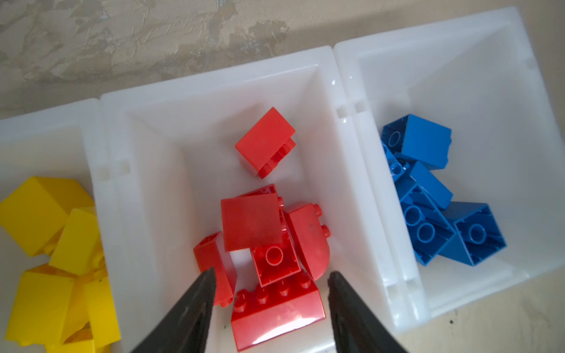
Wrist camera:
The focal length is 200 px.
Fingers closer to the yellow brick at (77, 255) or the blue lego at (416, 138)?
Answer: yellow brick
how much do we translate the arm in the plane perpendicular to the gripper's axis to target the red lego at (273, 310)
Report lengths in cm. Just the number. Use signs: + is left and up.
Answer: +0.1, -5.1
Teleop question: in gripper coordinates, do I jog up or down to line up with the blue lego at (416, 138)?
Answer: up
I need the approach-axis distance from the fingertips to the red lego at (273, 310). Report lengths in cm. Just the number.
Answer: 1.8
